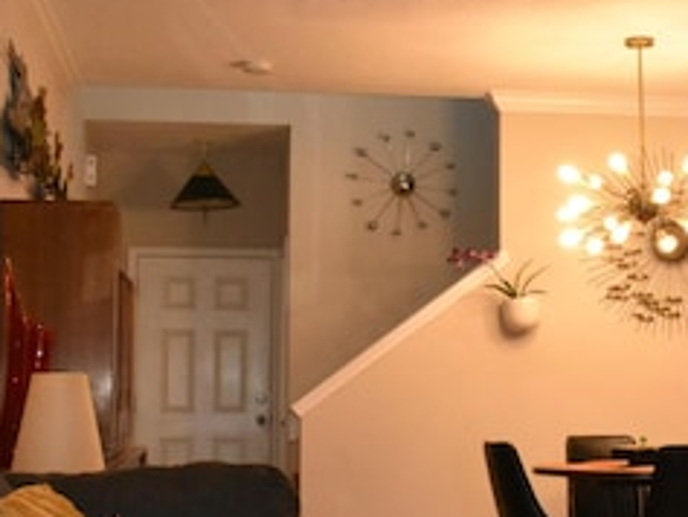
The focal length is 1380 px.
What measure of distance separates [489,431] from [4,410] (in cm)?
328

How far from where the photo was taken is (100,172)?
9076 mm

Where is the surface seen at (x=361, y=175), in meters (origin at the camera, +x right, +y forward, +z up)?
(0.10, 7.81, 0.46)

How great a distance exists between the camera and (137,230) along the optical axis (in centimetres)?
922

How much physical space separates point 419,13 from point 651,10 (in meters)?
0.97

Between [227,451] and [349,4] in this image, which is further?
[227,451]

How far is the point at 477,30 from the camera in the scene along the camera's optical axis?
6066 mm

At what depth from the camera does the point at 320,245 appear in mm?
7789

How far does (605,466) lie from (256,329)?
359cm

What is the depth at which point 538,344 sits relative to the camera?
7269 millimetres

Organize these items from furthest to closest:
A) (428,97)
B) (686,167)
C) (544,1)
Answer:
(428,97)
(686,167)
(544,1)

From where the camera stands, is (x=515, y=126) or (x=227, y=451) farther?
(x=227, y=451)

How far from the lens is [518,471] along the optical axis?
5.91 meters

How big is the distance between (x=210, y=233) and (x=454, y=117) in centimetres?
206

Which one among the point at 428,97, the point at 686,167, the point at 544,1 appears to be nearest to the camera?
the point at 544,1

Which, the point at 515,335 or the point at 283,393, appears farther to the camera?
the point at 283,393

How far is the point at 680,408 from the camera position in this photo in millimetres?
7307

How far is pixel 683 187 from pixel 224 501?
439 centimetres

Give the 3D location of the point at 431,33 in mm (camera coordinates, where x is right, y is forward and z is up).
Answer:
(390, 6142, 995)

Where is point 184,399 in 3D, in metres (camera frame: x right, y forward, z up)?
(-1.03, 9.01, -0.92)

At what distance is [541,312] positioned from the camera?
7263 millimetres

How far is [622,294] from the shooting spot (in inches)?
289

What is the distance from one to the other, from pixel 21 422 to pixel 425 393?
3333mm
